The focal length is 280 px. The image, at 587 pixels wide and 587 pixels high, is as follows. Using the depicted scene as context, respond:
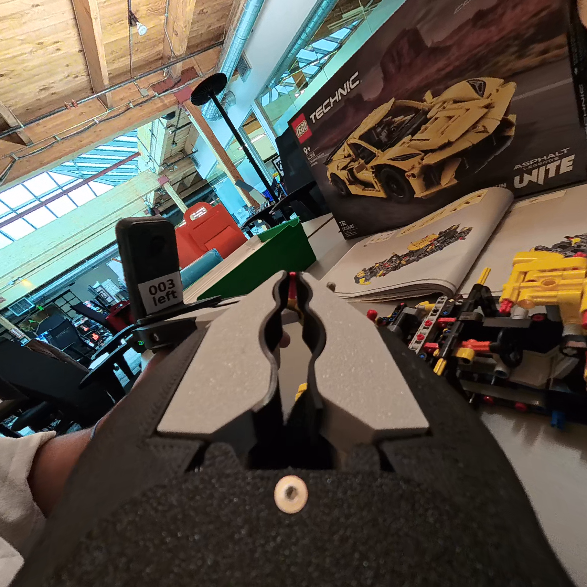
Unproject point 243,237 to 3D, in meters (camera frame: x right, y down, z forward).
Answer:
(-0.272, -0.298, 1.539)

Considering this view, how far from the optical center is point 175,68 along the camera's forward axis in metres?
4.682

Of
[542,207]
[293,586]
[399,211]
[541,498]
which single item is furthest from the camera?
[399,211]

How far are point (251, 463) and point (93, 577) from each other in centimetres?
19.5

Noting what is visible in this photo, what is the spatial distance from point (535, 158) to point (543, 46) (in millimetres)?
105

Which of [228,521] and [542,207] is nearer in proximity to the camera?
[228,521]

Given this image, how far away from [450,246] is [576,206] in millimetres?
115

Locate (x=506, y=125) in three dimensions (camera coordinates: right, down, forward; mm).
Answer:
(248, -193, 327)

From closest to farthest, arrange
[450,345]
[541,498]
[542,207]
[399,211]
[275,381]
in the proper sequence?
[275,381]
[541,498]
[450,345]
[542,207]
[399,211]

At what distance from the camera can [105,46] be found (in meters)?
3.770

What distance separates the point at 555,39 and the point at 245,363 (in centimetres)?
41.3

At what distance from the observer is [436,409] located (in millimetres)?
67

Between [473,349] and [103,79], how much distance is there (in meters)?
5.331

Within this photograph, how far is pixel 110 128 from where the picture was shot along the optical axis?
4567 millimetres

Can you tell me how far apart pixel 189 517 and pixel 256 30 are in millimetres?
6301

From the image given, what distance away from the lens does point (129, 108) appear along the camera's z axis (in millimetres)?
4668

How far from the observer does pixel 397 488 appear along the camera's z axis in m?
0.049

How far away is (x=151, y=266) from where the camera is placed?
24.1cm

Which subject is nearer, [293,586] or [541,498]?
[293,586]

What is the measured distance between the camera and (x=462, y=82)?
332mm

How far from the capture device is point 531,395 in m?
0.154

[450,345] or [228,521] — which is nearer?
[228,521]

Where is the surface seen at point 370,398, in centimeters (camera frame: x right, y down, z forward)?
(2.0, 2.7, 7.0)
